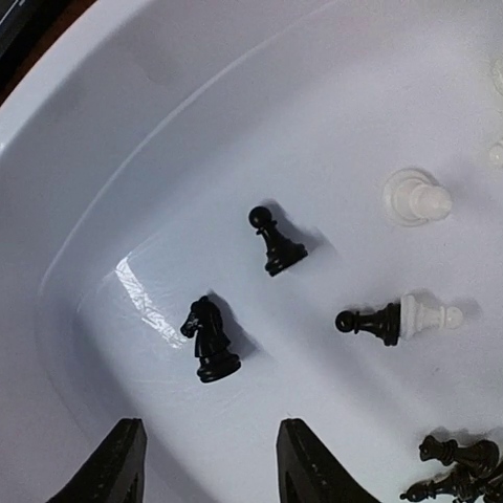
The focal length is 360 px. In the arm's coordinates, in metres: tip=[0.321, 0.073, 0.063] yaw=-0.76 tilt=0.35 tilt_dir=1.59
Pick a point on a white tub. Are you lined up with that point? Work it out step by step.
White tub: pixel (91, 215)
Going straight down, the gripper lands at: (239, 368)
Error right in the picture ≈ -0.047 m
Error up in the picture ≈ 0.061 m
Picture right, in the arm's axes = (cos(yaw), sin(yaw)) = (cos(-0.76), sin(-0.76)) = (0.725, -0.689)
Picture up, in the arm's axes = (-sin(yaw), cos(yaw)) = (0.689, 0.725)
Move = error right × picture right + error up × picture up = -0.047 × (0.725, -0.689) + 0.061 × (0.689, 0.725) = (0.008, 0.077) m
Target = tip + move = (0.321, 0.073) + (0.008, 0.077) = (0.329, 0.150) m
Length of the move = √(0.008² + 0.077²) = 0.077 m
Lined up (within 0.02 m)? 0.077 ≥ 0.02, so no
